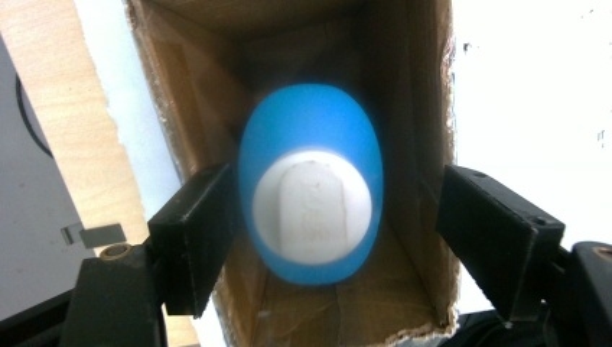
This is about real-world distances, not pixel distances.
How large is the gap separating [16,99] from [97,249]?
36.60 inches

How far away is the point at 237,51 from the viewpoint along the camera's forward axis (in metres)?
0.224

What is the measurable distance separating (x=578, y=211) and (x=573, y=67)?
0.131 metres

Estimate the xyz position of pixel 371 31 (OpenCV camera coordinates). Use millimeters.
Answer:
(41, -89, 196)

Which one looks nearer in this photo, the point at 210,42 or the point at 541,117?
the point at 210,42

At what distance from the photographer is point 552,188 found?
0.282 metres

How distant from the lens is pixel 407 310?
0.471 ft

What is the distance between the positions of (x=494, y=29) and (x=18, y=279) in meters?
1.514

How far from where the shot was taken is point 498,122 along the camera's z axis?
0.268 m

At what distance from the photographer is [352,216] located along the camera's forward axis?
0.068m

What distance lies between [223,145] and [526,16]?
0.846ft

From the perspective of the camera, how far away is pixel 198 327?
13.03 inches

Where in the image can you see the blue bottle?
[311,180]

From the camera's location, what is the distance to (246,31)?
199mm

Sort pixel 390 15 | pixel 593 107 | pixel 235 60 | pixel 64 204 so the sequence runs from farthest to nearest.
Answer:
pixel 64 204 > pixel 593 107 > pixel 235 60 > pixel 390 15

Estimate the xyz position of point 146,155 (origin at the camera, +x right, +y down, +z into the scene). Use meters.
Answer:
(-0.148, -0.017, 0.288)

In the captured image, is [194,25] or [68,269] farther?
[68,269]

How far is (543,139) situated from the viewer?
271 mm
